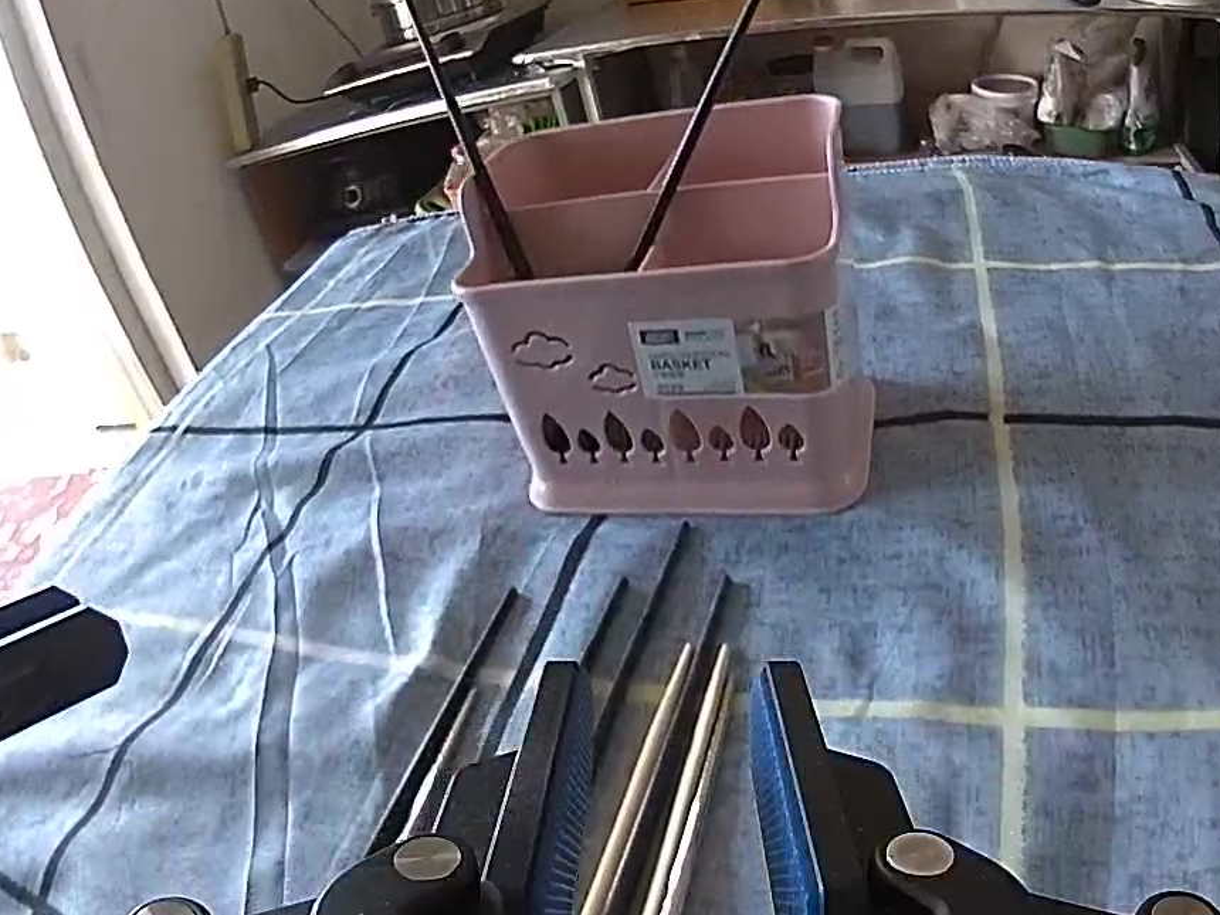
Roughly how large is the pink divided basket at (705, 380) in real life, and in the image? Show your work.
Real span ≈ 17.1 cm
Opposite edges: (637, 118), (685, 512)
Apparent span = √((685 - 637)² + (512 - 118)²) = 397 px
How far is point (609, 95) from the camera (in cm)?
136.0
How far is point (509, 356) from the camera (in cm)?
33.8
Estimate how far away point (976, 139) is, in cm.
140.0
